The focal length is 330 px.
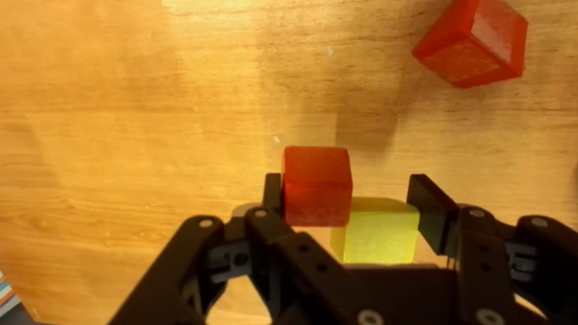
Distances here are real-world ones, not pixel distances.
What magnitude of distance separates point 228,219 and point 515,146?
0.222 m

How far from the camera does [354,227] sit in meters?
0.155

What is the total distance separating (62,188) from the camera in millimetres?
309

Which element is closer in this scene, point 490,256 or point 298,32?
point 490,256

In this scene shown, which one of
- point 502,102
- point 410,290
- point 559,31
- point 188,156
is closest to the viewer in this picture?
point 410,290

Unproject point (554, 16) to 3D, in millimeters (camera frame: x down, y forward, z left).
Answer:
(-79, 177, -141)

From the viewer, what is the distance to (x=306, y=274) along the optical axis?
8.3cm

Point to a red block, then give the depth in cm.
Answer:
(317, 193), 14.3 cm

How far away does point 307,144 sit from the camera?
0.240 metres

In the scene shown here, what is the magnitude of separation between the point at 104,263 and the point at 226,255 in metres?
0.310

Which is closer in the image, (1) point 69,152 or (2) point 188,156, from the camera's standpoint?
(2) point 188,156

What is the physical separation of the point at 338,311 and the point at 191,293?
42 mm

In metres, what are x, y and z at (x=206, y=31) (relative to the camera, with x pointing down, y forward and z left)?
(-0.085, 0.213, 0.054)

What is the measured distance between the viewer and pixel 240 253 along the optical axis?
0.114 meters

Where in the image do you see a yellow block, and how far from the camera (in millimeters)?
(381, 237), 156 millimeters

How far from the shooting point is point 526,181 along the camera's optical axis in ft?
0.742

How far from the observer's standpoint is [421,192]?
0.500 ft

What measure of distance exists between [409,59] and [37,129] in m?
0.298

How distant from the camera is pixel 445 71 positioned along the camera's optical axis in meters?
0.191
